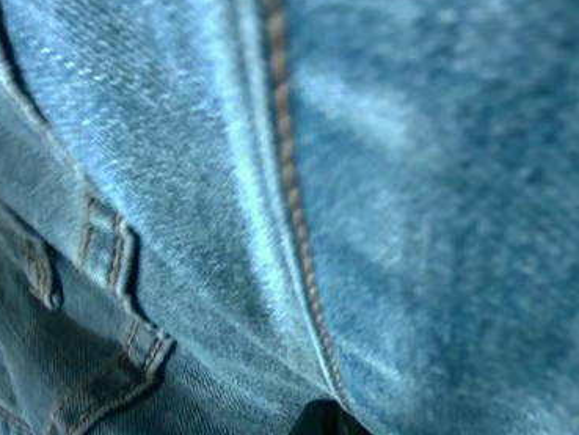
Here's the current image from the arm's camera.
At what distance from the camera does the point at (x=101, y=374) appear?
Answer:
around 134 millimeters
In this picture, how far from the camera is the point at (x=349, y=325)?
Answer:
around 69 millimeters
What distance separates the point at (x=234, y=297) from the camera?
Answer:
around 82 millimeters
